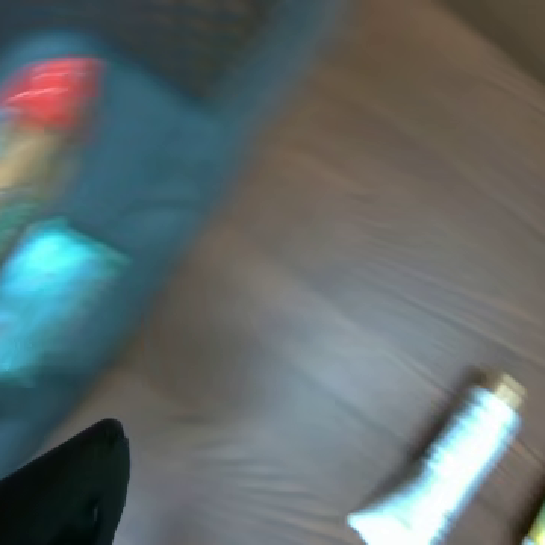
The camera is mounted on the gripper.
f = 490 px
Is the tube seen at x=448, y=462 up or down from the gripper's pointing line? down
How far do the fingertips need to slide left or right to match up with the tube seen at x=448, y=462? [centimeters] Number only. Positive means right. 11.3
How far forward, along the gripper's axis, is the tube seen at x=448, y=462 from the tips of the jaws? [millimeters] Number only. 290
